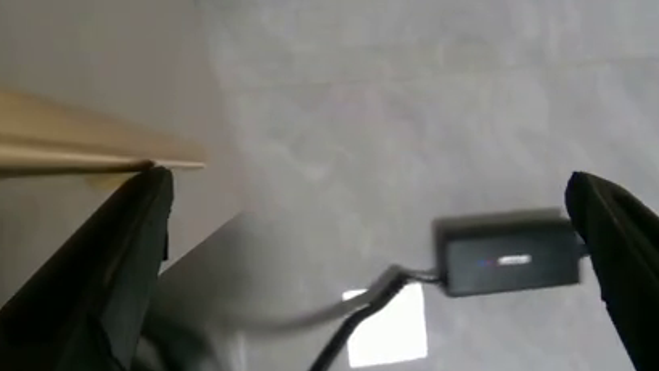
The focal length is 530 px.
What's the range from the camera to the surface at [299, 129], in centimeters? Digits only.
77.3

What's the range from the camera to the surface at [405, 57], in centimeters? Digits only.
78.2

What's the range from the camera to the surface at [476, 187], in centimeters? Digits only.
79.2

